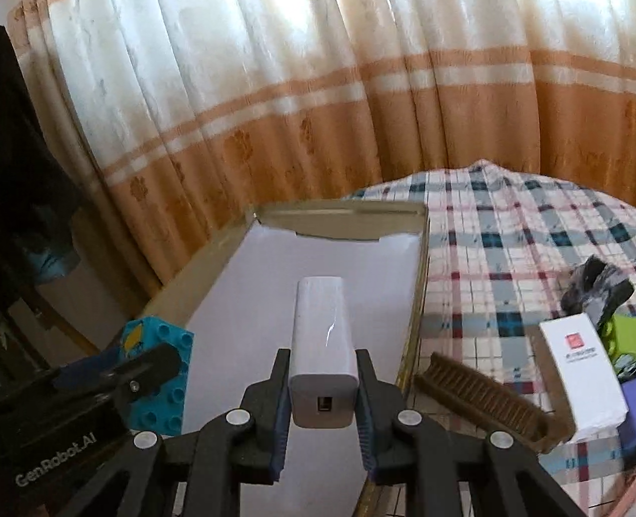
If I'm looking through this camera, how far away is the brown brush located at (481, 399) in centimeters? Answer in JSON. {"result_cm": 14}
Estimate how far from the lens the tray located at (314, 249) is. In centimeters, please. Answer in JSON. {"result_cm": 31}
Find the distance between the brown brush located at (481, 399) and the white power bank located at (322, 334). In centimeters, please. Answer in JSON. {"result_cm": 11}
distance from camera to the plaid tablecloth located at (506, 234) in centimeters? Answer in JSON. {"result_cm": 27}
Range to the white power bank located at (322, 334) in centimeters? Answer in JSON. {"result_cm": 10}
